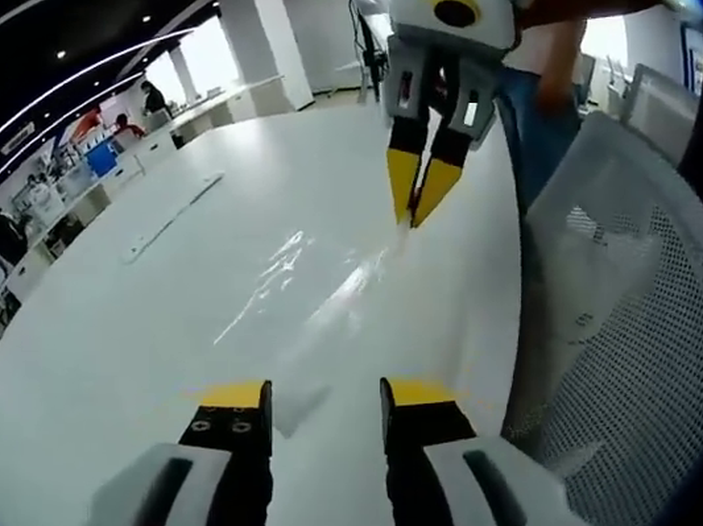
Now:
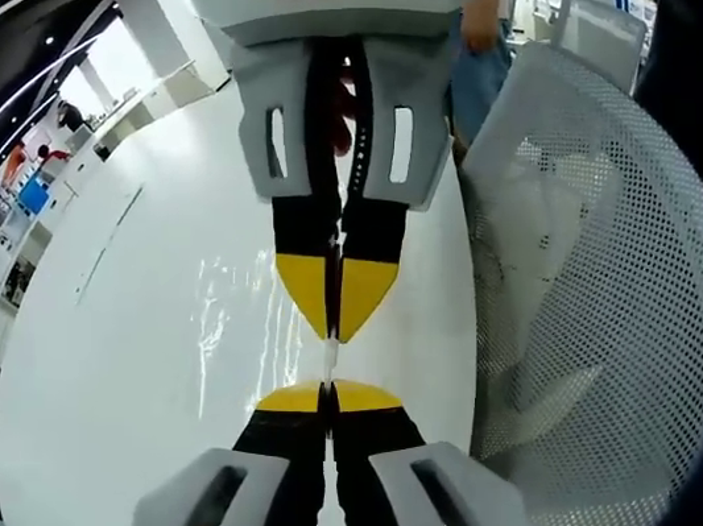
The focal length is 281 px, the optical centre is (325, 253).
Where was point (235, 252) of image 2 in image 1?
[306, 250]
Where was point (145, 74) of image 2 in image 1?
[233, 77]
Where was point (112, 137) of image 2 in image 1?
[189, 129]
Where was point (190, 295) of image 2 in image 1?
[253, 278]
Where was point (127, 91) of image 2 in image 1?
[212, 89]
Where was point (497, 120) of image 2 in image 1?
[560, 177]
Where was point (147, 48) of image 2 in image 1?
[238, 52]
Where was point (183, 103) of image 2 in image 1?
[265, 114]
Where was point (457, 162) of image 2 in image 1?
[519, 213]
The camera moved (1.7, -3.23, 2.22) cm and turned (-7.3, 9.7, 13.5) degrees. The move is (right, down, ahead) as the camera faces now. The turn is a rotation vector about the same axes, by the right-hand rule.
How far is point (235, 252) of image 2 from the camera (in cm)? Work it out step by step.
Match in image 1: (306, 250)
Lens distortion: small
Without the rotation = (306, 250) rotated by (7.3, -9.7, -13.5) degrees = (253, 224)
Shift in y = 224 - 252 = -28 px
Pixels from centre = 224 - 253 = -29 px
Depth = (focal length * move down - pixels from centre * move ahead) / shift = (281 * (-3.23) - (-29) * 2.22) / (-28) = (-907.63 - (-64.38)) / (-28) = -843.25 / (-28) = 30.1 cm
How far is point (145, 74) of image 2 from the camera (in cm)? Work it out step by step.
Match in image 1: (233, 77)
Lens distortion: too large to triangulate
Depth by eye ≈ 326.2 cm
